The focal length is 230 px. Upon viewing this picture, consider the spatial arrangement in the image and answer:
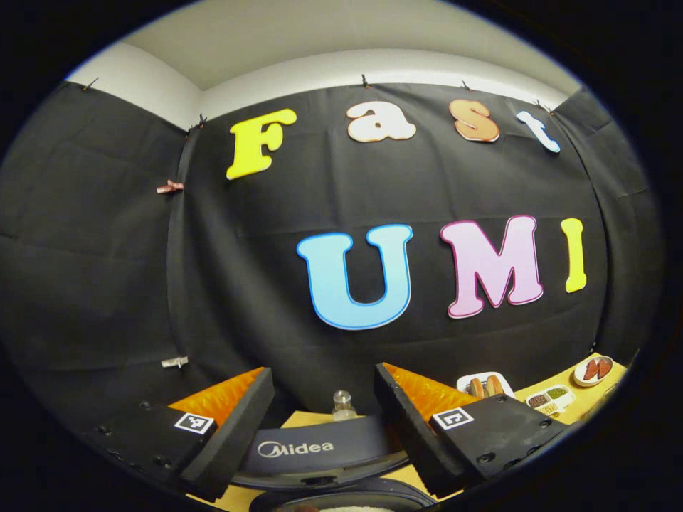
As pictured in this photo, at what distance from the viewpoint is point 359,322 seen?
600 mm

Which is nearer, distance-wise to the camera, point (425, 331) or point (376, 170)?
point (425, 331)

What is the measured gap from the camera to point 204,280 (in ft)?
2.252

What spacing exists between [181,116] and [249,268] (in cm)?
111.4

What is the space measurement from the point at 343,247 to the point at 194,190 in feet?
2.182

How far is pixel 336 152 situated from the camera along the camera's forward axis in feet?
2.204

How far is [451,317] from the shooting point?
0.564 metres

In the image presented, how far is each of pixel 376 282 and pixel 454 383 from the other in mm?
439

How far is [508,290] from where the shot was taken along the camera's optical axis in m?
0.547

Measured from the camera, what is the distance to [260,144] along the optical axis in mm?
728

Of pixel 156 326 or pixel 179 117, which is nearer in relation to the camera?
pixel 156 326

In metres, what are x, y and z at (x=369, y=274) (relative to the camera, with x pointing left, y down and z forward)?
(-0.078, 0.056, 0.619)

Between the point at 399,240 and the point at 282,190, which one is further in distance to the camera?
the point at 282,190

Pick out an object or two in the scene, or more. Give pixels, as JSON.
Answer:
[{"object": "dark rice cooker", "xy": [313, 455]}]

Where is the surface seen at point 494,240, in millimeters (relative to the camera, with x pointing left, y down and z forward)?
(-460, -56, 571)

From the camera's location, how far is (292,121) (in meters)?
0.712

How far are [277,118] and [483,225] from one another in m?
0.860

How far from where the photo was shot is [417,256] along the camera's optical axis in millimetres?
606
